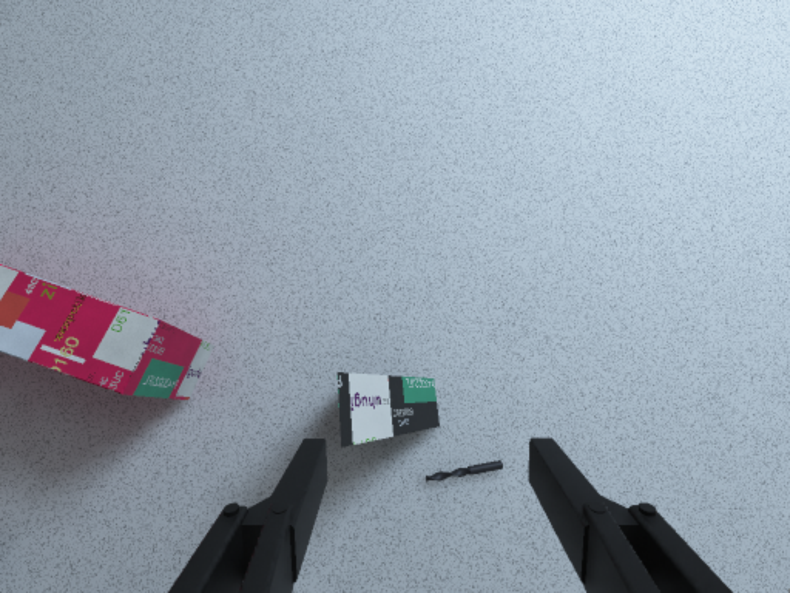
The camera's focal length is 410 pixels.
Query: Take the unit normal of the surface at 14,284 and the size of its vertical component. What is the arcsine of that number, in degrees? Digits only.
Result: 90
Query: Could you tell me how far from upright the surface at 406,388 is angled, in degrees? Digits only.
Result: 33
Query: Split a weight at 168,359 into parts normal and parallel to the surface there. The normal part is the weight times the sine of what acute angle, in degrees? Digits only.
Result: 0
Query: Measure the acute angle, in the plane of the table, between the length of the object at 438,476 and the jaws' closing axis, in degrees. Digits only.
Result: 9
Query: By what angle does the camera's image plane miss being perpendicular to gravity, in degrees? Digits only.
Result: 17
